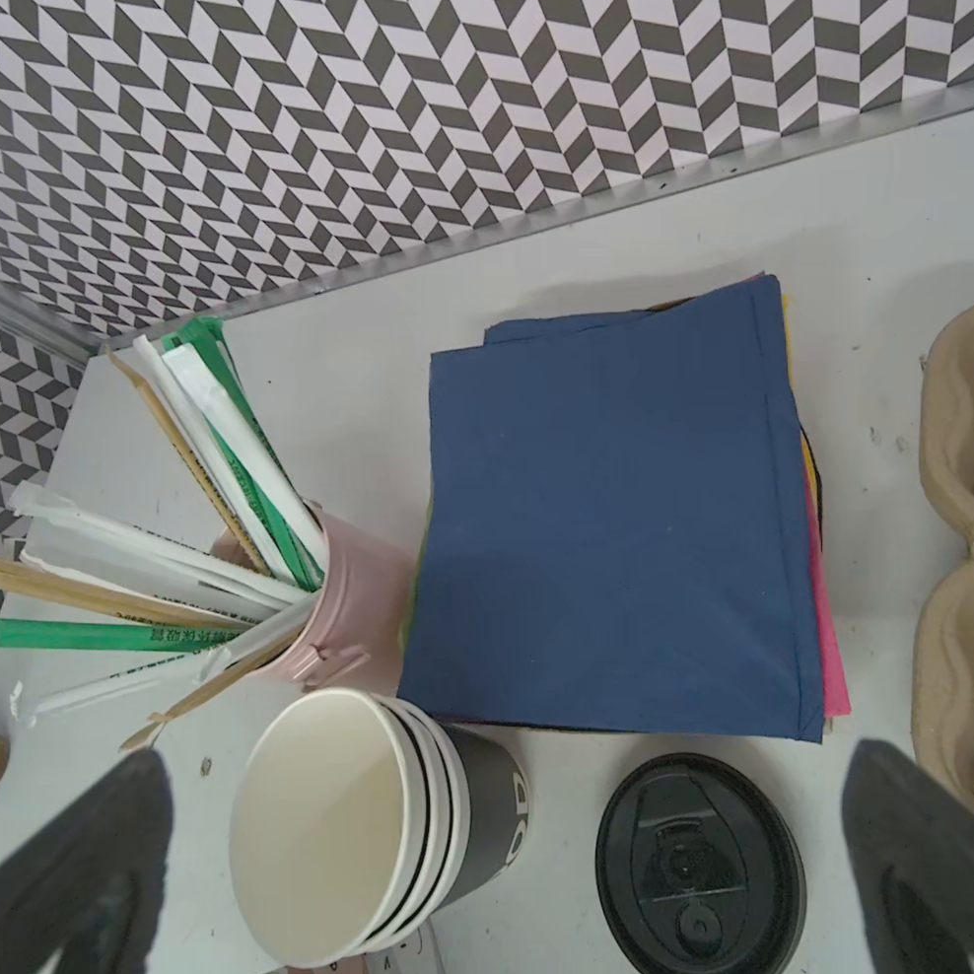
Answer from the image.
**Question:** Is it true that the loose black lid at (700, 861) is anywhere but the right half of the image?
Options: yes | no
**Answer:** no

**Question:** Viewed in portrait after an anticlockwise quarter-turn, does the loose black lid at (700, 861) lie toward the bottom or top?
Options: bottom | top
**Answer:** top

